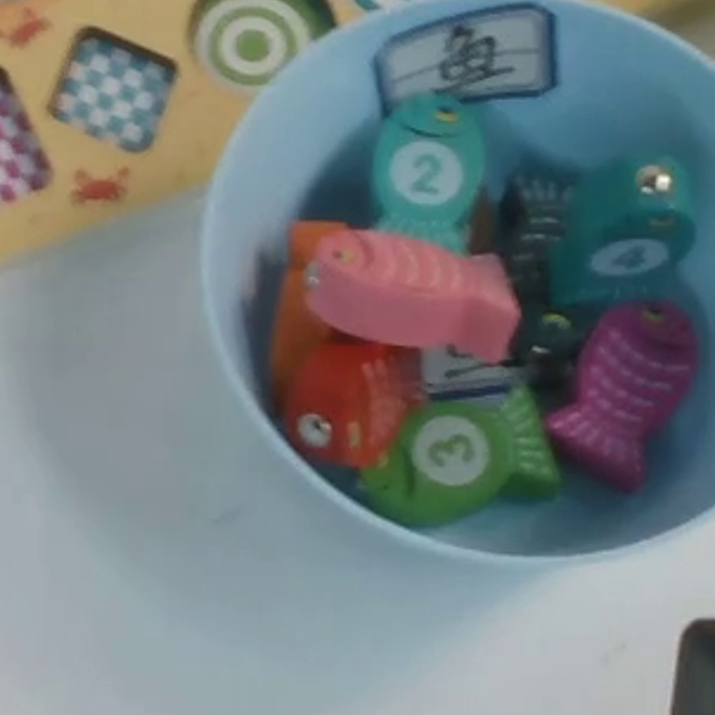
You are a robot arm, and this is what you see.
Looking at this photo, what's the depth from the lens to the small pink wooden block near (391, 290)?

about 10.7 in

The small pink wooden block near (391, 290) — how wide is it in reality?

about 0.8 in

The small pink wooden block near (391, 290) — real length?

about 1.7 in

